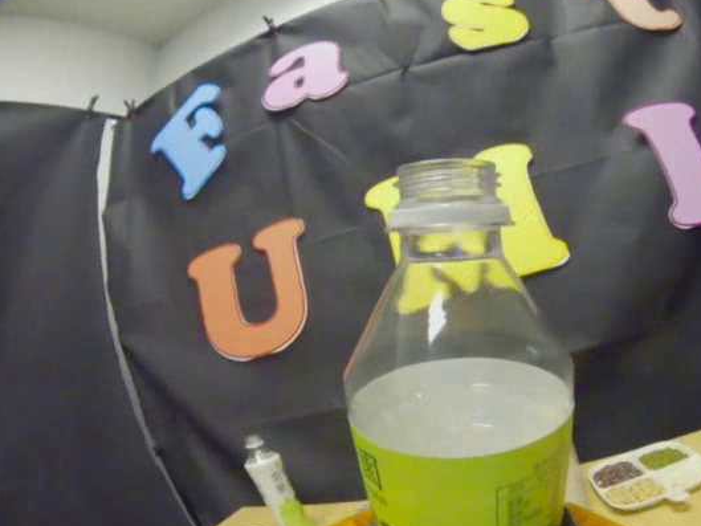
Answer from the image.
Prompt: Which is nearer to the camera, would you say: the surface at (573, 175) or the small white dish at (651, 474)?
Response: the small white dish at (651, 474)

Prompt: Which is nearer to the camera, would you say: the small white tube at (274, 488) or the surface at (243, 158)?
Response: the small white tube at (274, 488)

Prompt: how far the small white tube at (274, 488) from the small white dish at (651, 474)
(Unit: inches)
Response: around 22 inches

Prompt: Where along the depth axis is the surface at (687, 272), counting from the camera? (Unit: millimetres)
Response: around 570 millimetres

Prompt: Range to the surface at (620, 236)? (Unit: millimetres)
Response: around 630 millimetres

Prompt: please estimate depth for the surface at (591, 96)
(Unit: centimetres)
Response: around 70 centimetres

